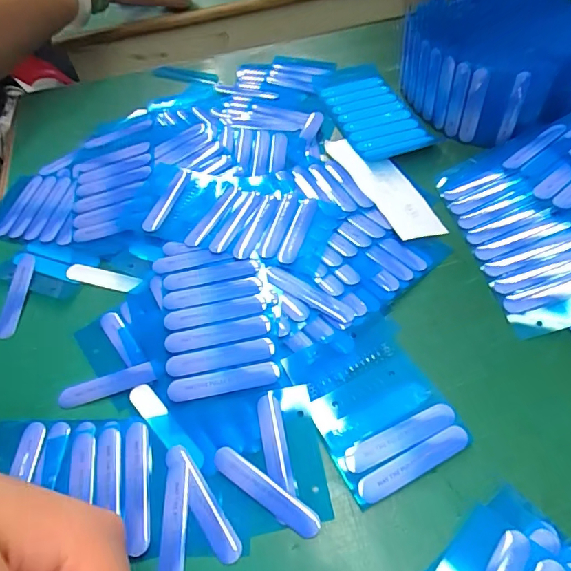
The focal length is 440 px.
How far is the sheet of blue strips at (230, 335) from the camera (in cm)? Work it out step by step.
Endpoints: (164, 367), (274, 345)
Physical span ≈ 5.7 cm
Span in pixels = sqrt((274 - 164)^2 + (367 - 345)^2) = 112 px
Distance = focal length * physical span / span in pixels = 440 * 5.7 / 112 = 22.4 cm
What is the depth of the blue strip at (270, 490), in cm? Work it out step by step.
Endpoints: (215, 454), (317, 532)
Physical span ≈ 5.4 cm
Span in pixels = sqrt((317 - 215)^2 + (532 - 454)^2) = 128 px
Distance = focal length * physical span / span in pixels = 440 * 5.4 / 128 = 18.6 cm
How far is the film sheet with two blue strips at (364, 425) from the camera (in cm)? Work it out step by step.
Endpoints: (315, 344), (400, 490)
Physical span ≈ 7.6 cm
Span in pixels = sqrt((400 - 315)^2 + (490 - 344)^2) = 169 px
Distance = focal length * physical span / span in pixels = 440 * 7.6 / 169 = 19.8 cm
